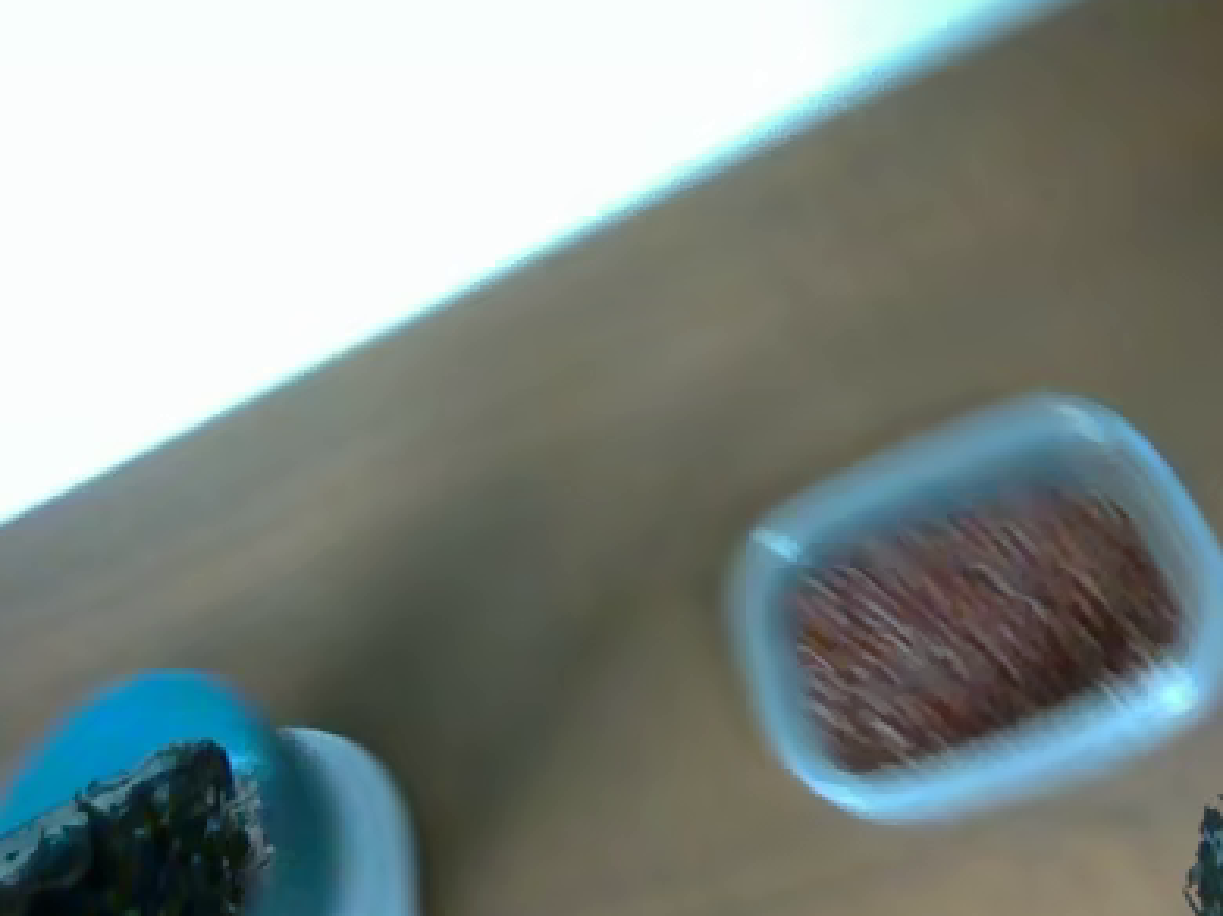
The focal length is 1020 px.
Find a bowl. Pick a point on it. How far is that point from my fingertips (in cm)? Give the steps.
Where the fingertips would meet: at (735, 802), depth ~ 9.5 cm
Bowl: at (1042, 440), depth ~ 37.1 cm
Ahead = object depth - fingertip depth = 37.1 - 9.5 = 27.6 cm
Right of the fingertips ~ 11.1 cm
Down from the fingertips ~ -3.0 cm
Total distance = sqrt(ahead**2 + right**2 + down**2) = sqrt(27.6**2 + 11.1**2 + (-3.0)**2) = 29.9 cm
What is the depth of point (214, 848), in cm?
9.1
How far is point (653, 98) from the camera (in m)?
0.575
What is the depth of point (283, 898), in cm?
37.9
